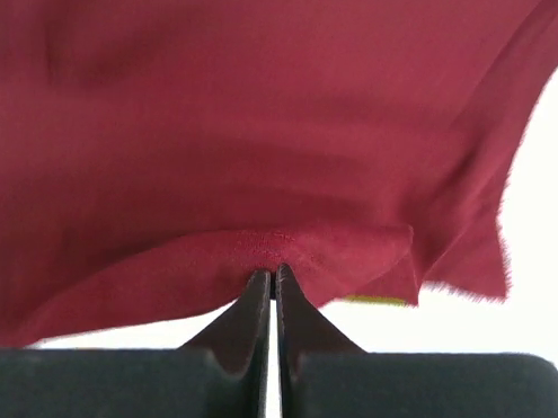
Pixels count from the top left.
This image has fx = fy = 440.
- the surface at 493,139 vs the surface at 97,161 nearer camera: surface at 97,161
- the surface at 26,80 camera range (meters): 0.173
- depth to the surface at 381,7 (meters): 0.192
